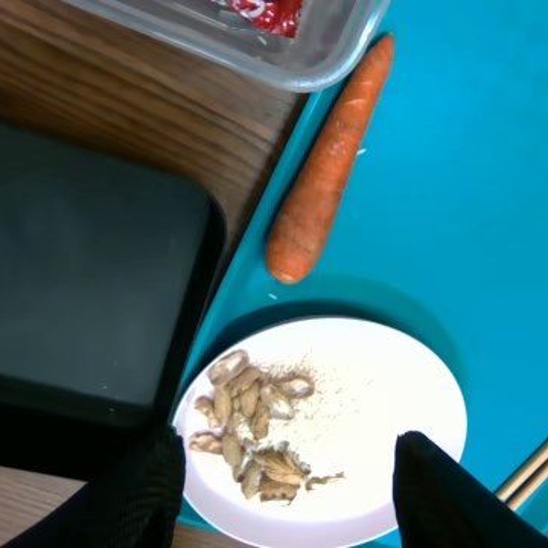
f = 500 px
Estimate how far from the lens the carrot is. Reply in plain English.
Approximately 24.4 cm.

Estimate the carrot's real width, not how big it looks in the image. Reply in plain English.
Around 2.1 cm across.

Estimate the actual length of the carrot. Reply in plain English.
12.7 cm or so.

